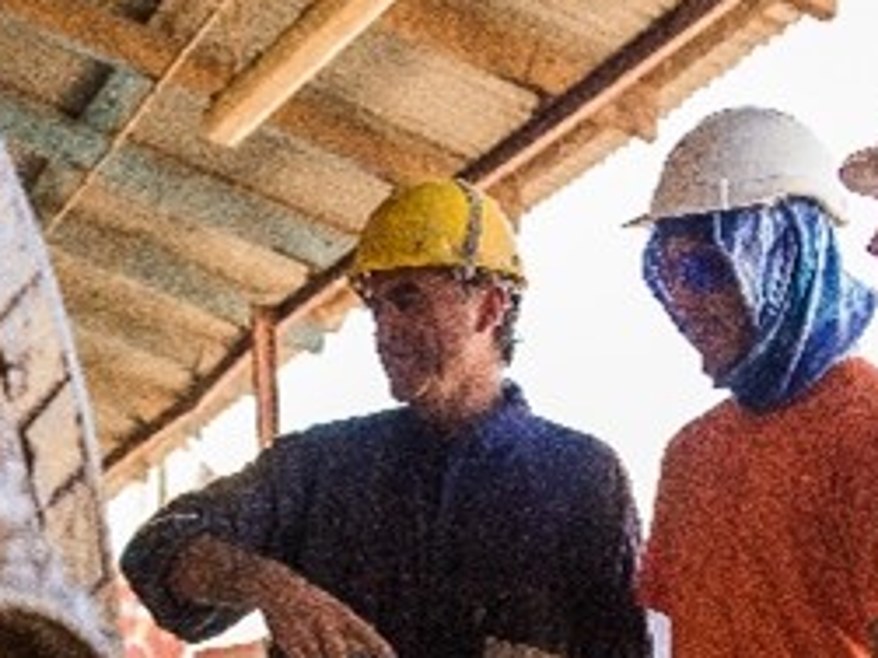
In the real scene, the orange t-shirt near [778, 631] and the yellow hard hat near [439, 232] are separated by 81 centimeters, point to point.
The camera's distance to the yellow hard hat near [439, 232] comes out to 454 centimeters.
